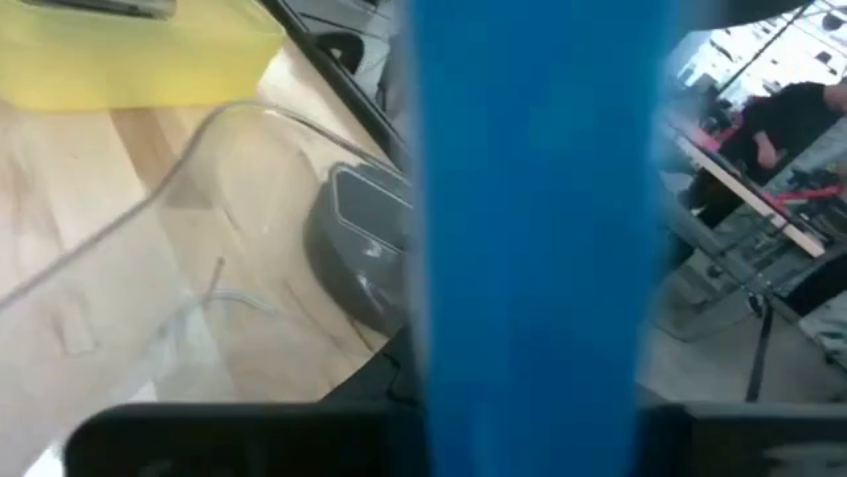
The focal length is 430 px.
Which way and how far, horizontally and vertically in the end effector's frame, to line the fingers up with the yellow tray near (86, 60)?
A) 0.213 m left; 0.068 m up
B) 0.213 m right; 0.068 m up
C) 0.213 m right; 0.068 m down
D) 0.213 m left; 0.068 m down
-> A
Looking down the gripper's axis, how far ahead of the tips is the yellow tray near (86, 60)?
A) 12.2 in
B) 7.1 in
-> B
